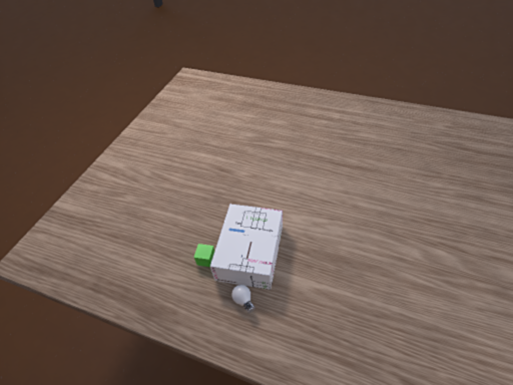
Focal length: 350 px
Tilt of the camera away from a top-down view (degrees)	41
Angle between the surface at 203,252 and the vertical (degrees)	90
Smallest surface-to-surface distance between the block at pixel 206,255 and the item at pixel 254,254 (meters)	0.015
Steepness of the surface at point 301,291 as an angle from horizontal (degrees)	0
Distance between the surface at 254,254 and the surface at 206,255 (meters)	0.108
